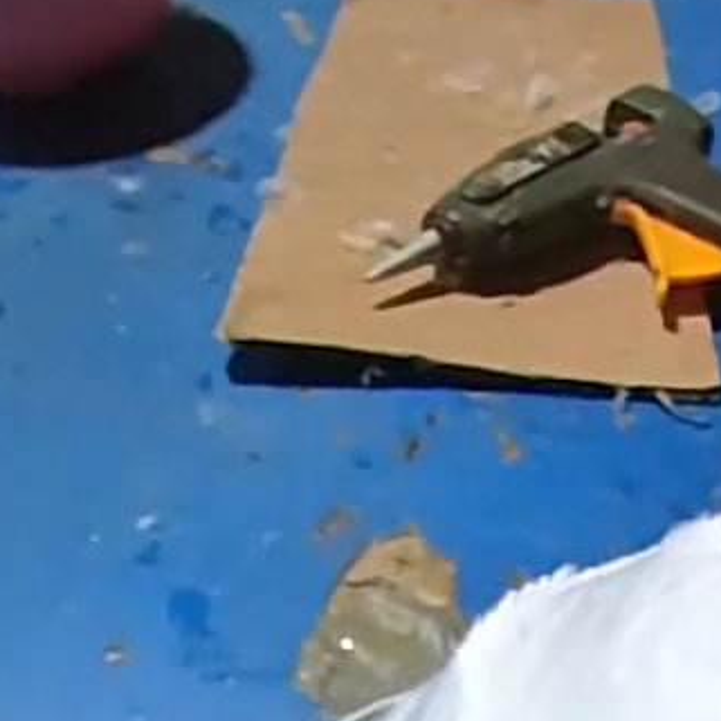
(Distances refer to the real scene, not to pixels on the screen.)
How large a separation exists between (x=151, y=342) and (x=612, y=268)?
15.0 cm

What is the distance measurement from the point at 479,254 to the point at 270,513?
111 millimetres

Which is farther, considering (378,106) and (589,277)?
(378,106)

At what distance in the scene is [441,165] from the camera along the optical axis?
1.561ft

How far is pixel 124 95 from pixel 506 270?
0.20 m

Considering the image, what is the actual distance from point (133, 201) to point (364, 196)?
0.279ft

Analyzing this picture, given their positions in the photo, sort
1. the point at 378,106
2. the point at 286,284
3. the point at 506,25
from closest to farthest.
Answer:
1. the point at 286,284
2. the point at 378,106
3. the point at 506,25

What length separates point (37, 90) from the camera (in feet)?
1.71

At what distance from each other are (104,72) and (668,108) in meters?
0.23

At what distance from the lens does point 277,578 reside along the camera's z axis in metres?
0.33

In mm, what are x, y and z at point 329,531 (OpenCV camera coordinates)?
(-8, 45, 341)

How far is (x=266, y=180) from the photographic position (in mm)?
454

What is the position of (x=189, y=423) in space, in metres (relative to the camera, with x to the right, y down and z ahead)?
(-0.050, 0.018, 0.377)

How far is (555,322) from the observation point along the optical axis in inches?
15.71

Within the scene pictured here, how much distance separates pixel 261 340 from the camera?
0.38 meters

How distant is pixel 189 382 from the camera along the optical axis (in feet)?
1.28

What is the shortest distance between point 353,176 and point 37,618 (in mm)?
215

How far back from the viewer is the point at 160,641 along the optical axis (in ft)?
1.02

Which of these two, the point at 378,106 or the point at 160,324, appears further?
the point at 378,106

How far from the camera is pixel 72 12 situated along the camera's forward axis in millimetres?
497

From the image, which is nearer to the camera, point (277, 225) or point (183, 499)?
point (183, 499)

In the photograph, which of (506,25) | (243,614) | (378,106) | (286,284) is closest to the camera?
(243,614)

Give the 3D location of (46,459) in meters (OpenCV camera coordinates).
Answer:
(-0.089, 0.028, 0.364)
